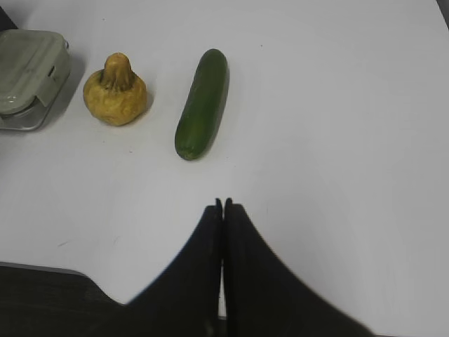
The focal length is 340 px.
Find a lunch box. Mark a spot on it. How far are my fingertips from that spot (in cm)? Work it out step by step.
Where the fingertips would meet: at (222, 228), depth ≈ 12.1 cm
Lunch box: at (27, 77), depth ≈ 39.6 cm
Ahead = object depth − fingertip depth = 39.6 − 12.1 = 27.5 cm
Right of the fingertips ≈ -22.5 cm
Down from the fingertips ≈ -11.5 cm
Straight-line distance = √(ahead² + right² + down²) = √(27.5² + (-22.5)² + (-11.5)²) = 37.3 cm
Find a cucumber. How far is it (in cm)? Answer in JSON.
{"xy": [202, 102], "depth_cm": 39.8}
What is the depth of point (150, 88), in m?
0.47
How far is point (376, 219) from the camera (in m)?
0.35
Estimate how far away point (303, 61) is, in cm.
49.1
